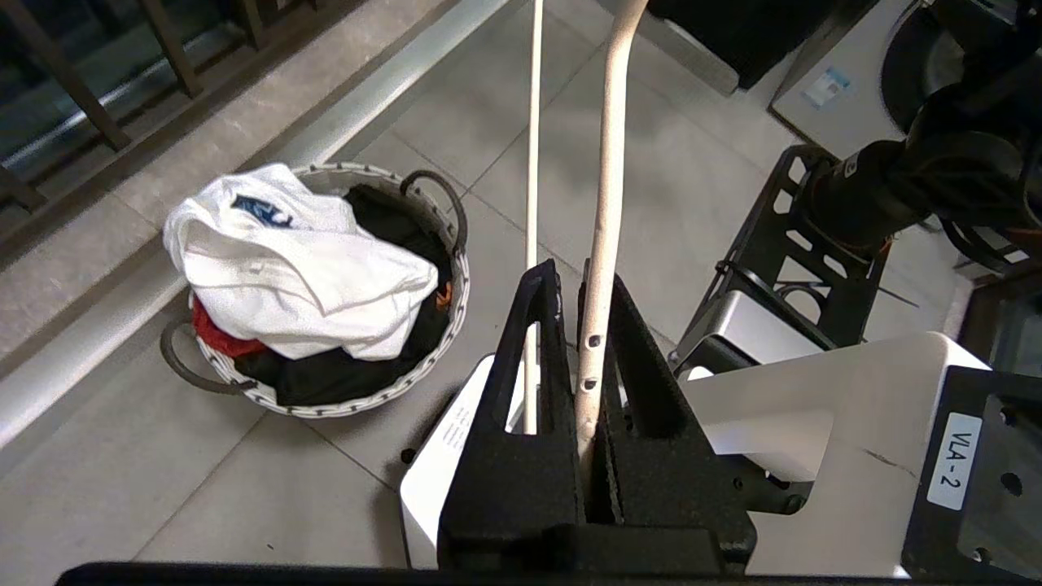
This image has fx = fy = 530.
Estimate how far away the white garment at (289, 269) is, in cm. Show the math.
Real size ~ 30.4 cm
Opposite edges: (180, 204), (406, 338)
Size in pixels = sqrt((406 - 180)**2 + (338 - 204)**2) = 263 px
Depth = focal length * real size / size in pixels = 530 * 30.4 / 263 = 61.3 cm
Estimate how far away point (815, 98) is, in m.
1.38
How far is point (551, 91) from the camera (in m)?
1.33
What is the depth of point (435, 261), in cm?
77.5
